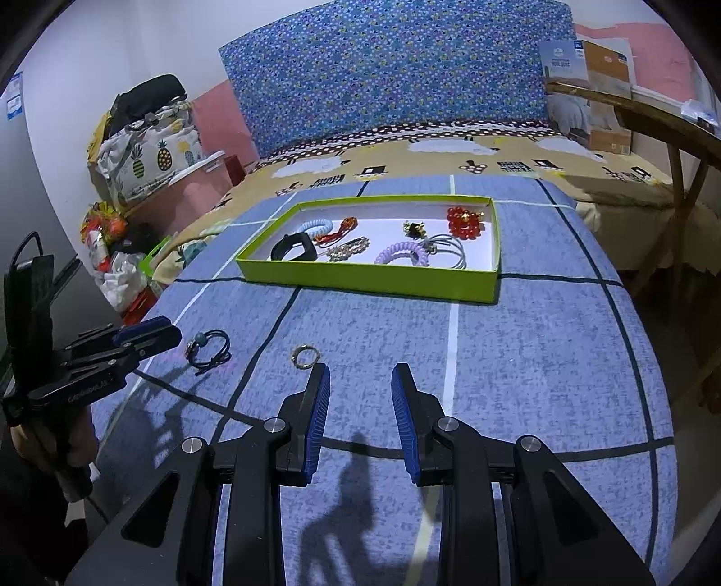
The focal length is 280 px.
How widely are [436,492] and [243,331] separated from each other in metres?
0.219

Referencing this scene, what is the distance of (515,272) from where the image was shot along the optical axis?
0.760 ft

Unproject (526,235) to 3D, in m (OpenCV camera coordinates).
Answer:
(0.191, -0.077, 0.269)

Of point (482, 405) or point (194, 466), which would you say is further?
point (482, 405)

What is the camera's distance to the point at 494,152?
75.3cm

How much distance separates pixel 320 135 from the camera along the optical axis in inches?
51.98

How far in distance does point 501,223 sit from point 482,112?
1262mm

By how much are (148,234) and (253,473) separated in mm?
1325

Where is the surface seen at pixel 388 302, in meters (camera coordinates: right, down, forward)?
(0.026, 0.000, 0.241)

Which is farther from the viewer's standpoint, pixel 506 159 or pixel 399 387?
pixel 506 159

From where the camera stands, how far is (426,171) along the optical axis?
0.685 meters

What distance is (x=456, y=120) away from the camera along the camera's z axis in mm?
1141

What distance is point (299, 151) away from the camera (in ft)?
4.119

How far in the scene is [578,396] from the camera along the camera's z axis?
13.4 centimetres

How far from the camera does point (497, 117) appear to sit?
107.0 cm

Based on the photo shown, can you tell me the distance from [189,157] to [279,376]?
3.926 feet

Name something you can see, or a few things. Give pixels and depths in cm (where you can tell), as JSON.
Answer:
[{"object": "lime green box", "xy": [361, 277], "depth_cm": 24.6}, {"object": "small gold ring", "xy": [305, 356]}, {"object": "black hair tie", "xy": [212, 350]}]

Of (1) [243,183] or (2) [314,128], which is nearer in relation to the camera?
(1) [243,183]
